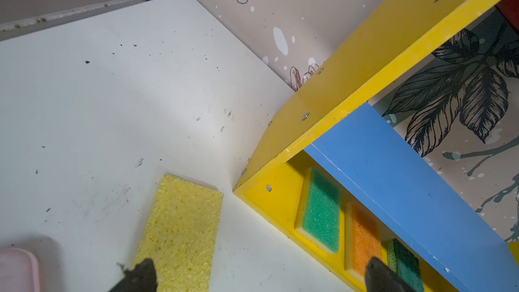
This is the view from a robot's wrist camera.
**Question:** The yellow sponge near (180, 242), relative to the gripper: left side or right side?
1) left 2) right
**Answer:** 1

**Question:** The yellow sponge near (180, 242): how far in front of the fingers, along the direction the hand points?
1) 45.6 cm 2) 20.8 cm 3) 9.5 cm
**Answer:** 3

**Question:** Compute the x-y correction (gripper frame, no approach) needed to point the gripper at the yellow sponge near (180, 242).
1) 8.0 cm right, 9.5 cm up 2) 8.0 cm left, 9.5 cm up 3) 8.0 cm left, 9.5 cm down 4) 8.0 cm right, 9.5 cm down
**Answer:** 3

